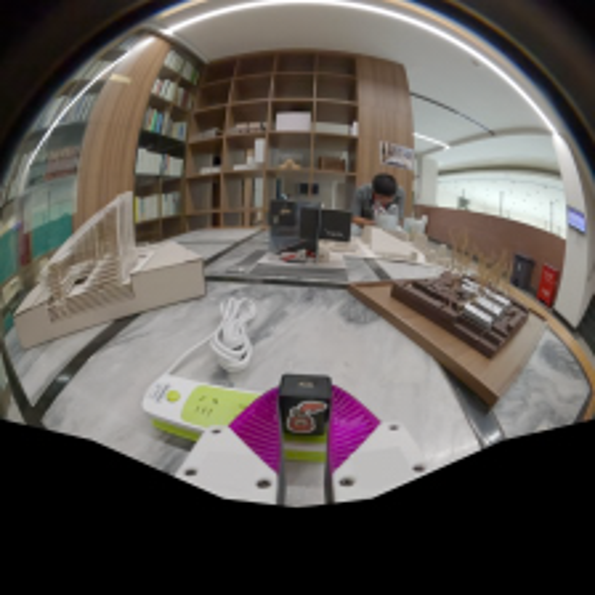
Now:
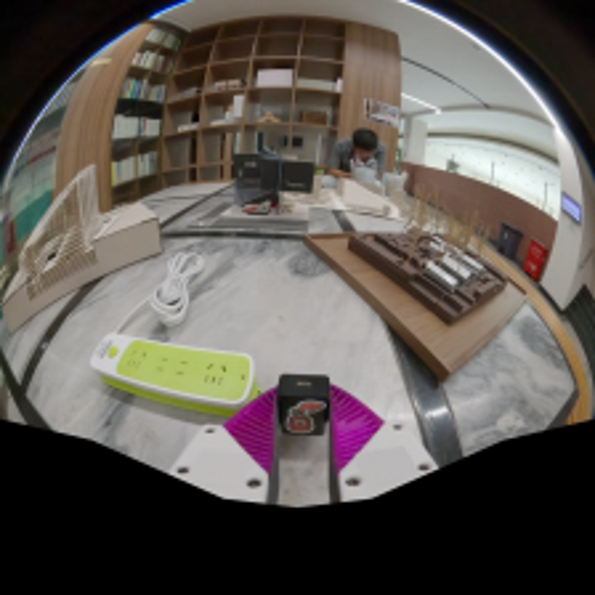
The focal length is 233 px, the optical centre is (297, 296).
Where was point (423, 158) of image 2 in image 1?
[436, 198]
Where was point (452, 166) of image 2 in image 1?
[463, 202]
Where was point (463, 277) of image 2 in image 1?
[496, 314]
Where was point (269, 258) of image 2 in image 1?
[320, 307]
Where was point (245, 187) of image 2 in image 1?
[281, 234]
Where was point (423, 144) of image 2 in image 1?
[435, 184]
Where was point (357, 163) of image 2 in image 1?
[380, 210]
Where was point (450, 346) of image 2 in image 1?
[493, 376]
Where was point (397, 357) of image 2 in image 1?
[454, 391]
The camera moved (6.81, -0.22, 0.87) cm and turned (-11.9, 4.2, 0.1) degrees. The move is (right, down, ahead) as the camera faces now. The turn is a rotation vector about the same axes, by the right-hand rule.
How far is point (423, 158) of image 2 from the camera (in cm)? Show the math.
Same point in image 1: (436, 198)
Lens distortion: too large to triangulate
Estimated depth ≈ 531.1 cm
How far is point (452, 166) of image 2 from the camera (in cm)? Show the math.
Same point in image 1: (463, 202)
Lens distortion: too large to triangulate
Estimated depth ≈ 473.8 cm
